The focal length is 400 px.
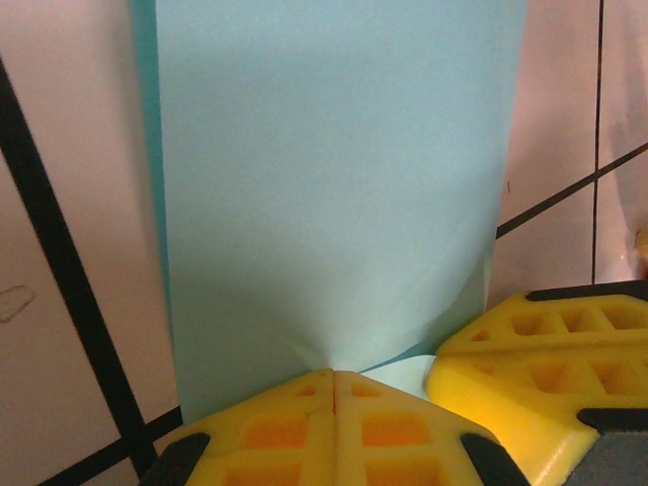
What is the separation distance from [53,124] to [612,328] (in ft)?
0.426

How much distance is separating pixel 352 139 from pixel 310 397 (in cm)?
5.4

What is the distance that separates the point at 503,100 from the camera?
0.122 meters

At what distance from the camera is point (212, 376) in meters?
0.075

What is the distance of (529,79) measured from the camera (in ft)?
0.431

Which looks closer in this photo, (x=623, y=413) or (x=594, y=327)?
(x=623, y=413)

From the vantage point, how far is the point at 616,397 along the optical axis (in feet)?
0.285

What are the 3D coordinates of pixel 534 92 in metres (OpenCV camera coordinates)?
(0.072, -0.052, 0.135)

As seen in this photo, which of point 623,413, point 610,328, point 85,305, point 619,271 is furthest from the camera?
point 619,271

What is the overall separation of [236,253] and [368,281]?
0.036 m

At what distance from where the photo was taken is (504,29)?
117mm

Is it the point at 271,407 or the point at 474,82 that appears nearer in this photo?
the point at 271,407

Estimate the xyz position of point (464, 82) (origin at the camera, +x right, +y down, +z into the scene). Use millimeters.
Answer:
(39, -44, 109)

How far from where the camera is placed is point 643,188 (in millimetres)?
223

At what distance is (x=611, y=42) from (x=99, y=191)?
0.205 m

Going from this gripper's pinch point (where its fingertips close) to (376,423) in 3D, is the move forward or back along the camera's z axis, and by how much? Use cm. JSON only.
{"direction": "back", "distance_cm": 2.3}

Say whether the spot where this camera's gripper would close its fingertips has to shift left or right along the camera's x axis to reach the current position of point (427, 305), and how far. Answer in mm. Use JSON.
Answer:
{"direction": "right", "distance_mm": 28}

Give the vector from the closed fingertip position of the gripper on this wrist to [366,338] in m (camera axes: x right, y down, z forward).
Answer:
(0.009, -0.011, 0.006)

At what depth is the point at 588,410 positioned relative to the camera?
0.085 metres

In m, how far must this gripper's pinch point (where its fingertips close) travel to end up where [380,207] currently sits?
0.045

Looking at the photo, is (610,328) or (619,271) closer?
(610,328)

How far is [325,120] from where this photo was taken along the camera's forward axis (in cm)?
8.3

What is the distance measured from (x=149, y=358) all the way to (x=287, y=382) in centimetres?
2.9

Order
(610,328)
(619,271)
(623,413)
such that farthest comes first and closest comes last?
(619,271), (610,328), (623,413)

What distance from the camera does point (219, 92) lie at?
68 mm

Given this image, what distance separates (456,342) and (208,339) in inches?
2.83

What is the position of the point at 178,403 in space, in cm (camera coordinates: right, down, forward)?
(-2.6, 2.9, 7.3)
